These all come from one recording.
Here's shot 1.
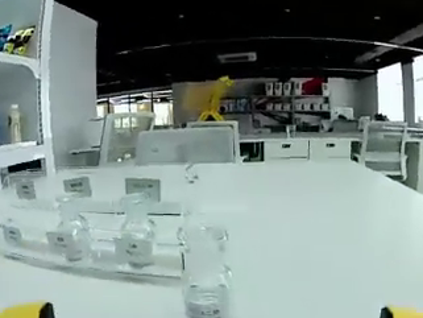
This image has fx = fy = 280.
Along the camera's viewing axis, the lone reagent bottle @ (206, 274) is 0.208 m out.
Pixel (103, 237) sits 0.334 m from the camera.
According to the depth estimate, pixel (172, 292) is 0.281 m from the camera.
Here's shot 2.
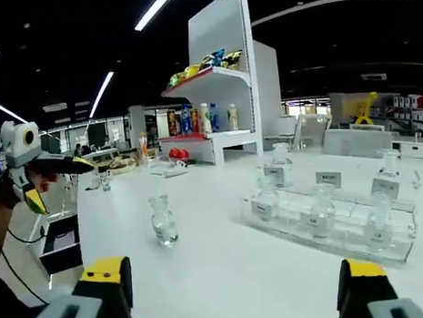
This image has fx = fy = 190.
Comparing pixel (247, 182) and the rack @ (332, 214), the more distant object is pixel (247, 182).
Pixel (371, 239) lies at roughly 0.194 m from the camera.
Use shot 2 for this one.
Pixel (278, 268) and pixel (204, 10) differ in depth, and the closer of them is pixel (278, 268).
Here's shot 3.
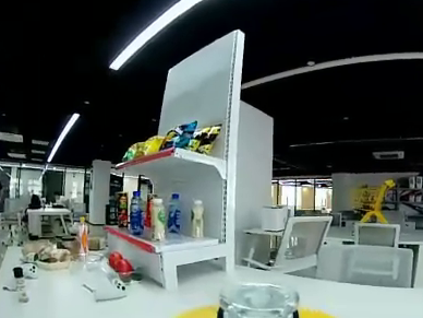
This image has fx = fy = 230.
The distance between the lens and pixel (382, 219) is 1.837 m.
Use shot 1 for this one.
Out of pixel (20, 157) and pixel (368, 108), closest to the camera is pixel (20, 157).
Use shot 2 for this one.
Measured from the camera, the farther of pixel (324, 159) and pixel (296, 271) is pixel (324, 159).
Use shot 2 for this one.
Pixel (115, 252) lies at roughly 0.307 m from the camera.
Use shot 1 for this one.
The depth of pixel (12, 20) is 1.052 m.
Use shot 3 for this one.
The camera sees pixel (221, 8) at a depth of 1.965 m.
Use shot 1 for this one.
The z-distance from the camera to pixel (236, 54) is 5.413 m.
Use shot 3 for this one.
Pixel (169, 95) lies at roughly 1.650 m from the camera.
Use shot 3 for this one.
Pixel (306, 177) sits 5.452 m from the camera.
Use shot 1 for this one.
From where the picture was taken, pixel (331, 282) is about 0.271 m away.
